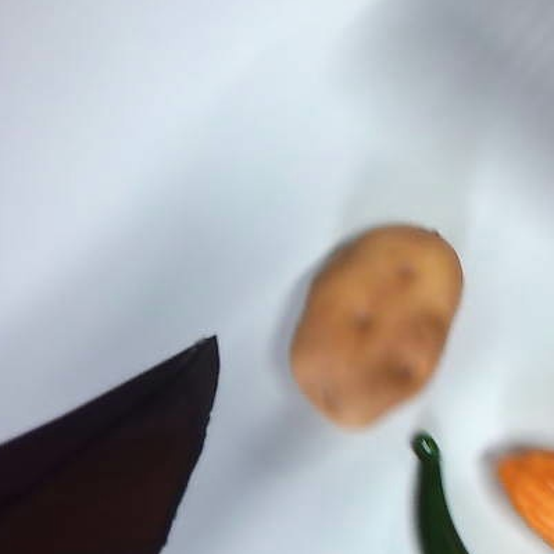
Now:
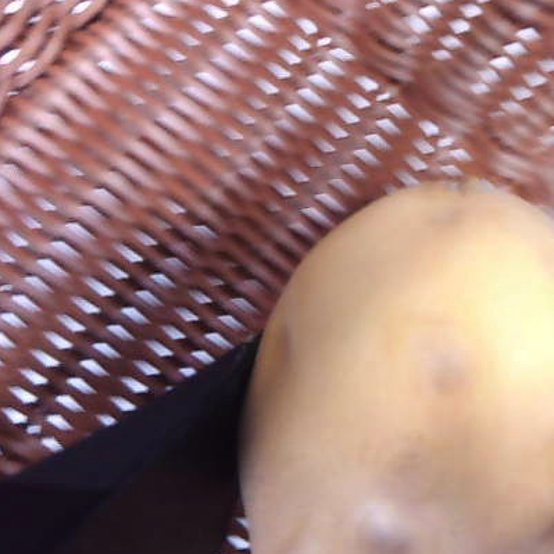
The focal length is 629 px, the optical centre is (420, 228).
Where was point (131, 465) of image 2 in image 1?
on the gripper
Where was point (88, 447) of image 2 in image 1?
on the gripper
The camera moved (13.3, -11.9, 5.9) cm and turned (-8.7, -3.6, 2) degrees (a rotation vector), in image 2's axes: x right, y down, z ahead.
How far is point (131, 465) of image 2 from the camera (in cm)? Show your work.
Same point in image 1: it moves with the camera, so can't triangulate
Depth ≈ 8.2 cm
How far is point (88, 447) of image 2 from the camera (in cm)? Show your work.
Same point in image 1: it moves with the camera, so can't triangulate
Depth ≈ 8.6 cm
